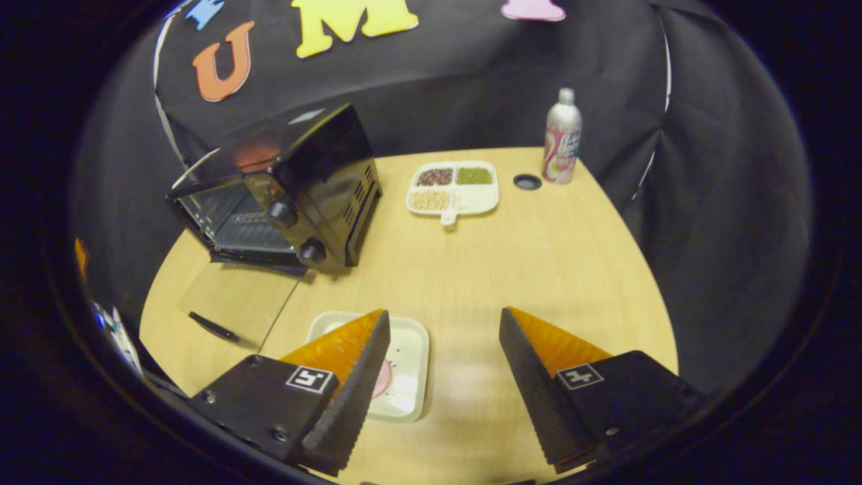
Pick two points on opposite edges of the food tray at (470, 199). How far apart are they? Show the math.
Physical size: about 16.1 cm
Opposite edges: (407, 195), (498, 191)
Size in the image = sqrt((498 - 407)^2 + (195 - 191)^2) = 91 px
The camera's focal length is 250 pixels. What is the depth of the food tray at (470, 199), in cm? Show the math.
Distance = focal length * physical size / size in the image = 250 * 16.1 / 91 = 44.2 cm
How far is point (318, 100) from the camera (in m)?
0.56
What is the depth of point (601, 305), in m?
0.24
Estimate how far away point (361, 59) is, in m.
0.48
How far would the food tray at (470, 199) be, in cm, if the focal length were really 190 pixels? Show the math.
Distance = focal length * physical size / size in the image = 190 * 16.1 / 91 = 33.6 cm
